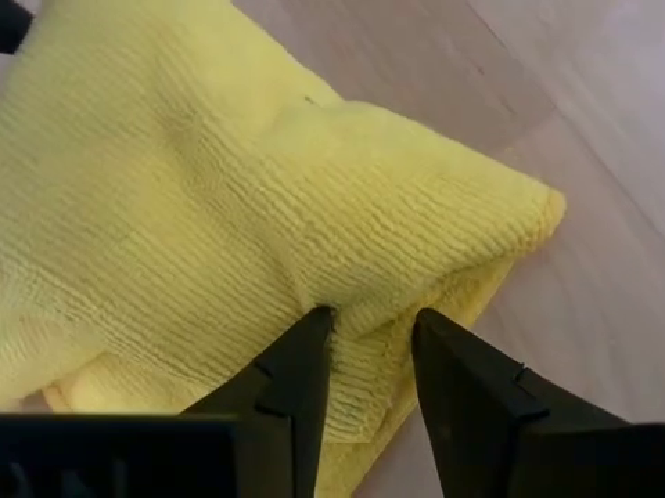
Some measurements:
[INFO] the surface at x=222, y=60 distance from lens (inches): 4.1
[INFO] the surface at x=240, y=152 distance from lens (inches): 3.9
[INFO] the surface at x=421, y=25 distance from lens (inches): 5.4
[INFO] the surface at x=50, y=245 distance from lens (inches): 4.0
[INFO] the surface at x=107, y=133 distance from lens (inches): 4.0
